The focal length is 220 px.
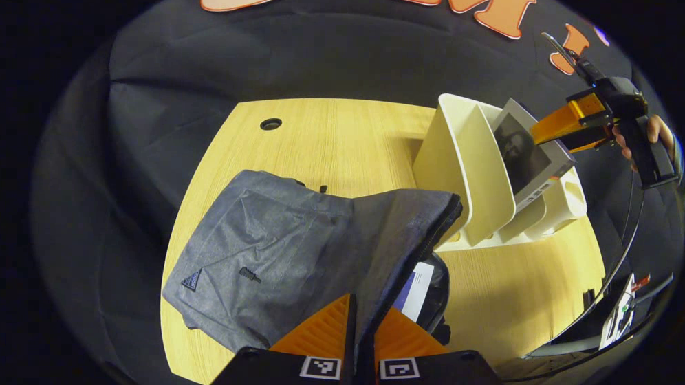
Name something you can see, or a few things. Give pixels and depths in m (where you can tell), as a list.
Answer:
- white bookshelf (468, 179)
- blue-covered book (415, 287)
- wooden table (331, 138): 0.524 m
- grey schoolbag (276, 247): 0.298 m
- portrait cover (527, 159): 0.263 m

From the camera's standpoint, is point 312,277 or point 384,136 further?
point 384,136

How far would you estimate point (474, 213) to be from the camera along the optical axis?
0.36 m

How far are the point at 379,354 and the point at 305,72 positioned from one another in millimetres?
651

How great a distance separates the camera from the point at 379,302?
3.88 inches

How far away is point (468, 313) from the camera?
11.02 inches

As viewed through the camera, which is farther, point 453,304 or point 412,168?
point 412,168

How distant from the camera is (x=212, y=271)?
25.5 cm

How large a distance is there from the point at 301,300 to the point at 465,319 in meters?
0.28

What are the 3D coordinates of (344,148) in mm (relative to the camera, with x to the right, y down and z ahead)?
(3, -116, 504)

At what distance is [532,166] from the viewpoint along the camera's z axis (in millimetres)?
251

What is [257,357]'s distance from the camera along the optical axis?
0.06 meters

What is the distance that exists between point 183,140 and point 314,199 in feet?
2.23

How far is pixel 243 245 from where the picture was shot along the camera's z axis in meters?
0.29

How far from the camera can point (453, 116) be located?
1.208 ft

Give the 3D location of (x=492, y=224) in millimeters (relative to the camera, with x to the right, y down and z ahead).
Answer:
(256, 58, 310)

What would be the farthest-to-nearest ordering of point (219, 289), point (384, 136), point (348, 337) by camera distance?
point (384, 136), point (219, 289), point (348, 337)
